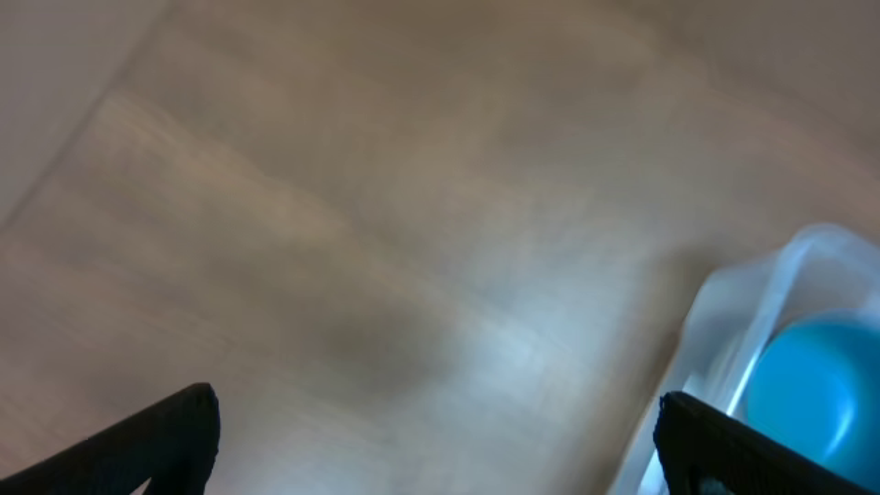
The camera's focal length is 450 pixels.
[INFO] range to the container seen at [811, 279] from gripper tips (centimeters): 42.1
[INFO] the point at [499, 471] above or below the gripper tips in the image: below
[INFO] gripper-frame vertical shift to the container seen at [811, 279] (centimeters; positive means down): 11.6
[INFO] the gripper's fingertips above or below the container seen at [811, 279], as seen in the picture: below
